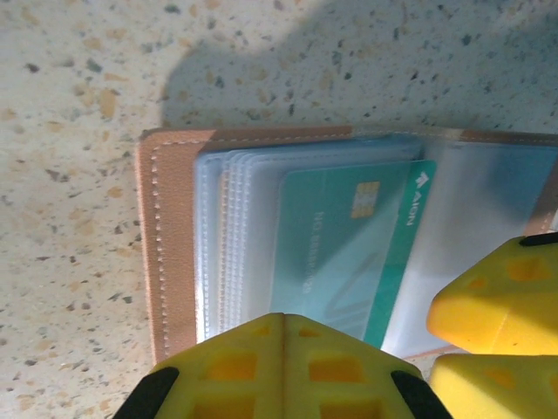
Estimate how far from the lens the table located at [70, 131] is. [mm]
That's 69 millimetres.
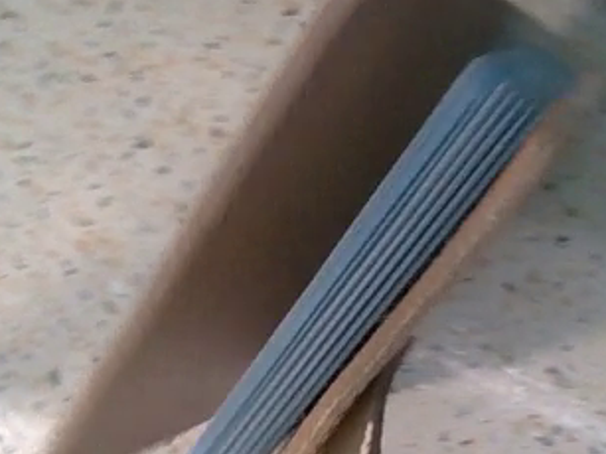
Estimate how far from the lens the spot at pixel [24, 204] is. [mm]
That's 207 millimetres.
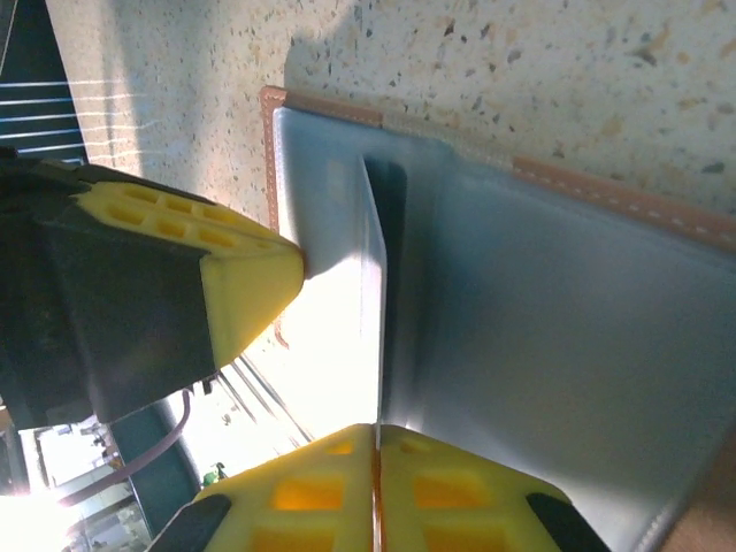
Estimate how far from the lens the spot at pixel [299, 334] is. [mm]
That's 191 millimetres.
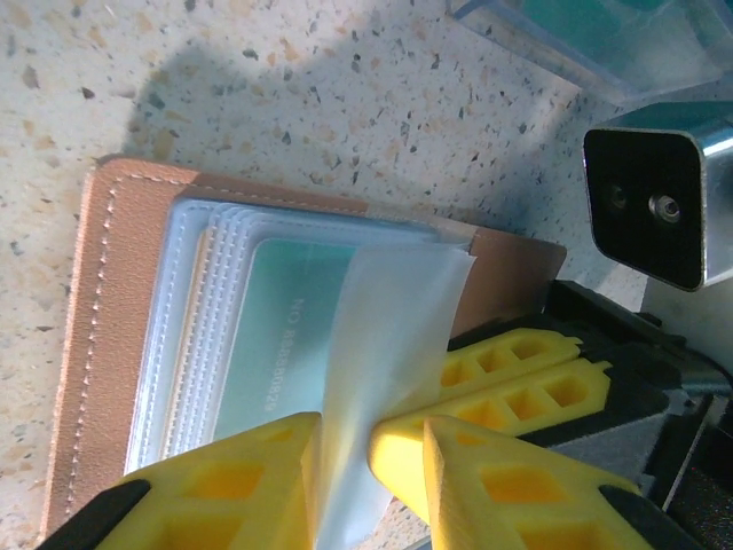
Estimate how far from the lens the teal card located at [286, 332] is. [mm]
That's 100 millimetres.
